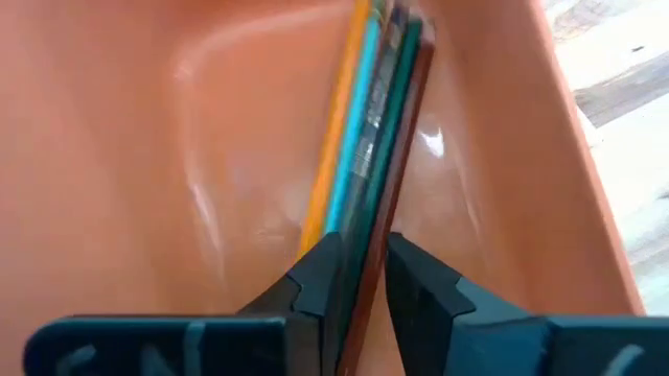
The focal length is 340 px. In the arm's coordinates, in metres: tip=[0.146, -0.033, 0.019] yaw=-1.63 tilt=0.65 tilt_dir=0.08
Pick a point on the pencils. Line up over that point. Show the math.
Pencils: at (360, 136)
Spot straight below the gripper: (368, 252)
Offset right in the picture: about -0.001 m
Offset up in the picture: about 0.041 m
Picture right, in the arm's axes = (cos(yaw), sin(yaw)) = (cos(-1.63), sin(-1.63)) = (-0.059, -0.998)
Picture up, in the arm's axes = (-sin(yaw), cos(yaw)) = (0.998, -0.059)
Move = offset right * picture right + offset up * picture up = -0.001 * (-0.059, -0.998) + 0.041 * (0.998, -0.059) = (0.041, -0.001) m
Goal = tip + move = (0.146, -0.033) + (0.041, -0.001) = (0.187, -0.034) m
Length of the move = sqrt(0.041^2 + (-0.001)^2) = 0.041 m
Lined up already (within 0.02 m)? 0.041 >= 0.02, so no
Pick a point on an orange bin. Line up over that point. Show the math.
Orange bin: at (127, 157)
Spot straight below the gripper: (368, 252)
Offset right in the picture: about -0.090 m
Offset up in the picture: about 0.036 m
Picture right, in the arm's axes = (cos(yaw), sin(yaw)) = (cos(-1.63), sin(-1.63)) = (-0.059, -0.998)
Picture up, in the arm's axes = (-sin(yaw), cos(yaw)) = (0.998, -0.059)
Move = offset right * picture right + offset up * picture up = -0.090 * (-0.059, -0.998) + 0.036 * (0.998, -0.059) = (0.041, 0.088) m
Goal = tip + move = (0.146, -0.033) + (0.041, 0.088) = (0.187, 0.055) m
Length of the move = sqrt(0.041^2 + 0.088^2) = 0.097 m
Lined up already (within 0.02 m)? 0.097 >= 0.02, so no
